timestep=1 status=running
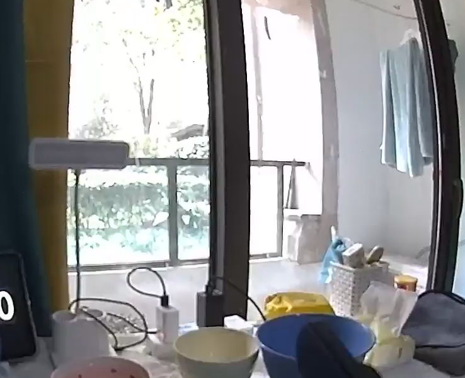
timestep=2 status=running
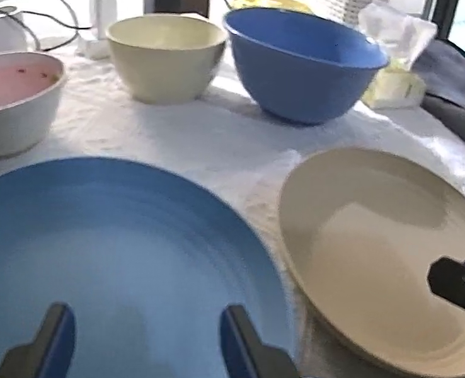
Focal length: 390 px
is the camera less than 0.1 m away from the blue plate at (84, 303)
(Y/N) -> N
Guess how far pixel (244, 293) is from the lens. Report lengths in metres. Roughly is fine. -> 0.2 m
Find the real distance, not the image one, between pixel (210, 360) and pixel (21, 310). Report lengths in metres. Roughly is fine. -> 0.1 m
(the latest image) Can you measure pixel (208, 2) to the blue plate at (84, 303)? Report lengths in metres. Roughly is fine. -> 0.6 m
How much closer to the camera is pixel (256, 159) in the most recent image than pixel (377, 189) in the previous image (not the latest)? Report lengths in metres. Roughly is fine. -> 2.3 m
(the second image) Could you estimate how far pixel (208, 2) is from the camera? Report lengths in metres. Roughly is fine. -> 0.6 m
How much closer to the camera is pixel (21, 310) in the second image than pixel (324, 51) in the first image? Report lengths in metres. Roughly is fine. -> 2.3 m
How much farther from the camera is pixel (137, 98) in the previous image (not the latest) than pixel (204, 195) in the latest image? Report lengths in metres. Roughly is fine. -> 1.6 m
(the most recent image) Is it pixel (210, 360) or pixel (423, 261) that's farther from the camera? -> pixel (423, 261)
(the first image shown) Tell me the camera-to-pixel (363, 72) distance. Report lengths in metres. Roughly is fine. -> 2.6 m
